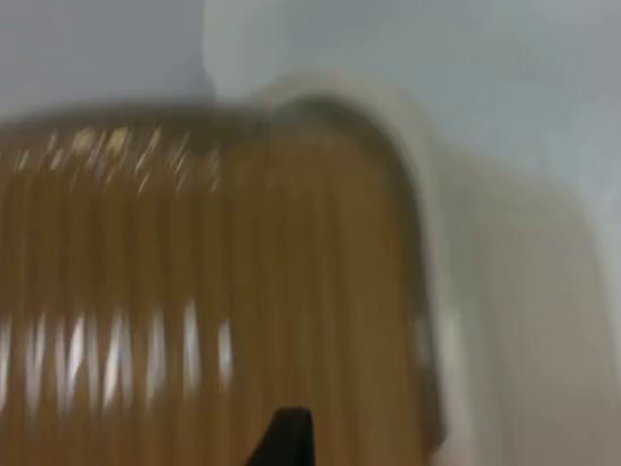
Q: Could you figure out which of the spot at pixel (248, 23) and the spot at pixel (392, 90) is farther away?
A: the spot at pixel (248, 23)
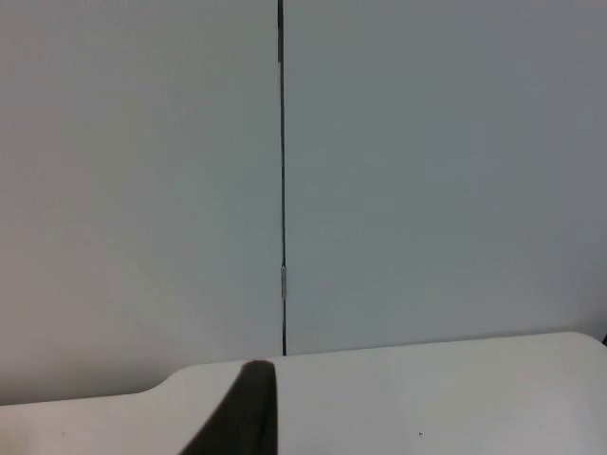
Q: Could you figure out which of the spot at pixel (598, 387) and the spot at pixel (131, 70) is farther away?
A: the spot at pixel (598, 387)
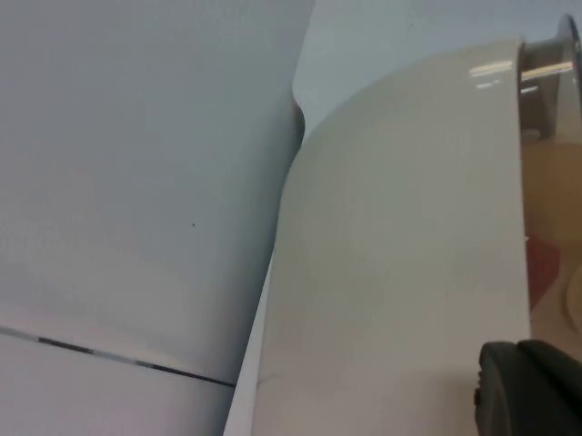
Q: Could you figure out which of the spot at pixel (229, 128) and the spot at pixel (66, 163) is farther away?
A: the spot at pixel (229, 128)
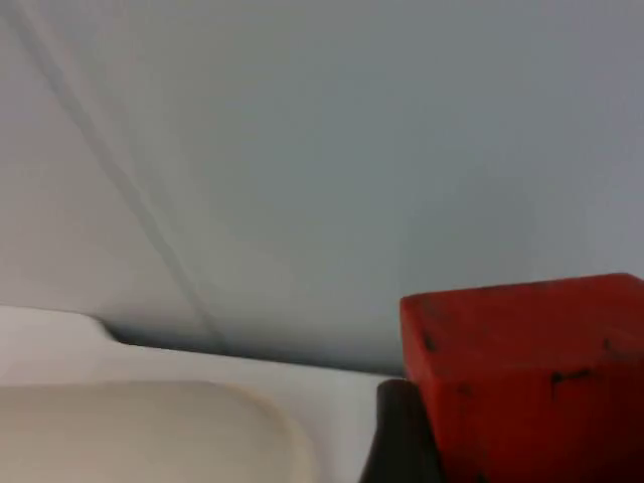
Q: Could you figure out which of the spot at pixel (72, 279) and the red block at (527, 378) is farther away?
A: the spot at pixel (72, 279)
